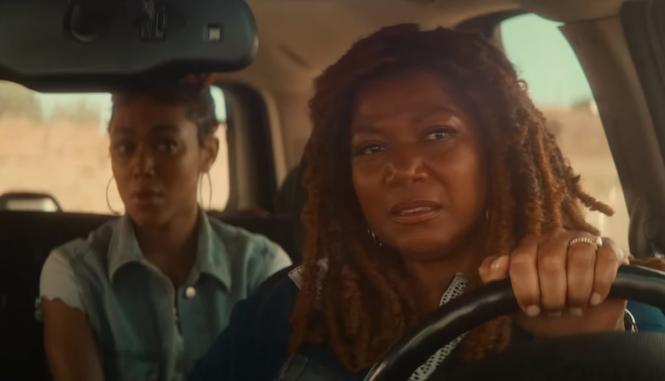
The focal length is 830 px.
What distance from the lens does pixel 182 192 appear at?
107 centimetres

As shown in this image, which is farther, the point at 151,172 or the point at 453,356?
the point at 151,172

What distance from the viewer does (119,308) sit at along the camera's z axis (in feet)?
3.56

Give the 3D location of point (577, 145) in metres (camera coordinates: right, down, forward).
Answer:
(0.31, -0.06, 1.05)

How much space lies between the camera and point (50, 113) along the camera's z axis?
1049 millimetres

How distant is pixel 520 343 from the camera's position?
0.73 metres

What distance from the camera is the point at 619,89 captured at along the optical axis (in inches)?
46.4

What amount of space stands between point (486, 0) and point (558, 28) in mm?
103

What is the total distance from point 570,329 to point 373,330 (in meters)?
0.27

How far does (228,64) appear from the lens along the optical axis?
3.24 feet

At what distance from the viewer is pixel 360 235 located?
3.36 ft

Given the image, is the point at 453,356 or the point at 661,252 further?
the point at 661,252

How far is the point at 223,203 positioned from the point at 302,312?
7.4 inches

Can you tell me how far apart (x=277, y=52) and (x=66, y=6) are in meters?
0.26

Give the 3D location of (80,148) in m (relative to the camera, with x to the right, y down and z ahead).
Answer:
(-0.32, -0.05, 1.05)

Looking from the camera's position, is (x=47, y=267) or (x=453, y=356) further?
(x=47, y=267)

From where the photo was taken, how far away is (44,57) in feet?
3.22

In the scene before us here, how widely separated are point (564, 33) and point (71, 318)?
29.4 inches

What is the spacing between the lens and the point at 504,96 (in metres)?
0.96

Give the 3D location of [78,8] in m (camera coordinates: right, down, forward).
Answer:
(-0.30, -0.21, 0.96)

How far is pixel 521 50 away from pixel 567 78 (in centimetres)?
10
